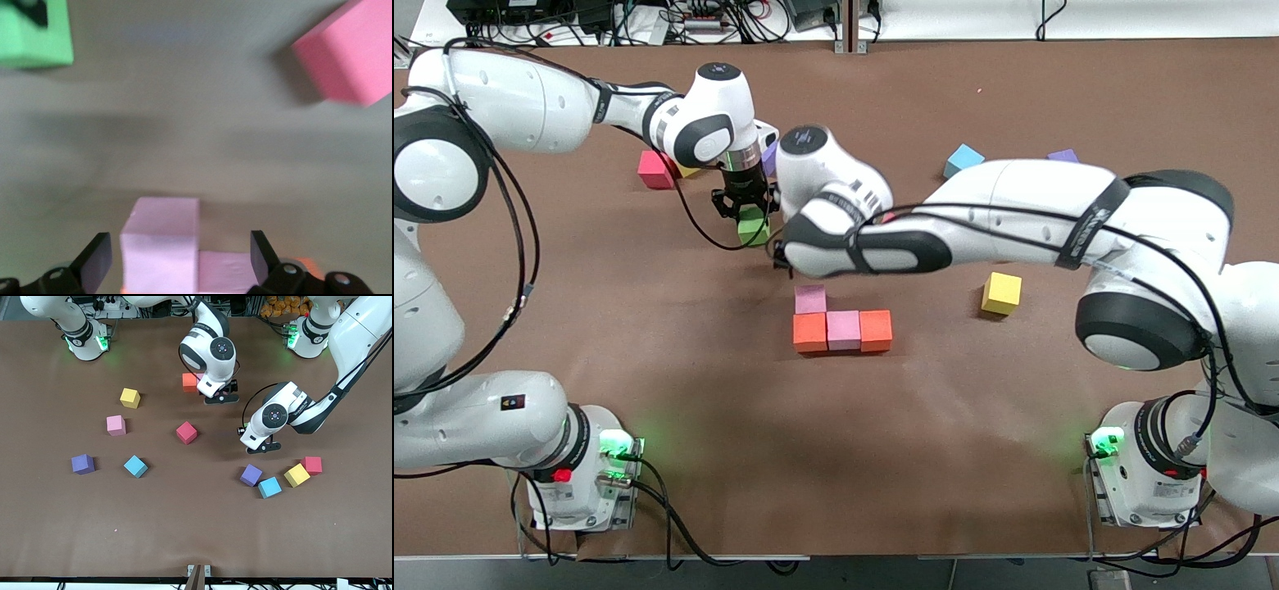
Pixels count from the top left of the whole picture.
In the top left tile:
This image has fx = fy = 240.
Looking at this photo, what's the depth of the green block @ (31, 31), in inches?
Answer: That's 6 in.
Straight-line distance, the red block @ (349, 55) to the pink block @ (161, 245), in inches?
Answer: Around 8 in, point to point.
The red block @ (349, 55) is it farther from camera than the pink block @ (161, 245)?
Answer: nope
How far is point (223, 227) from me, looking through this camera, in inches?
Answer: 10 in.
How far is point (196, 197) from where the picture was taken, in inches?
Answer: Its depth is about 10 in.
